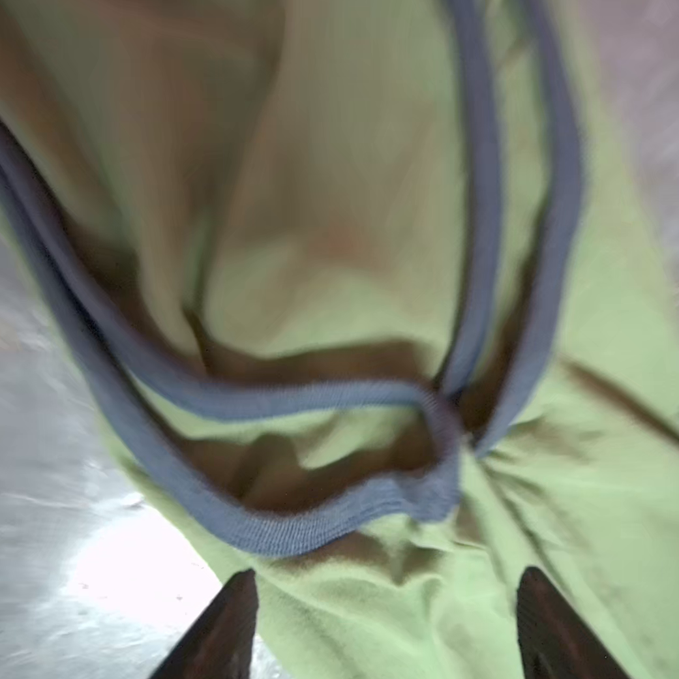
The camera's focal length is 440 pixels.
> How should the TCP move, along its own three axes, to reach the green cloth located at <228, 100>? (Unit: m) Digits only. Count left and down and forward as positive.
(0.051, -0.090, 0.104)
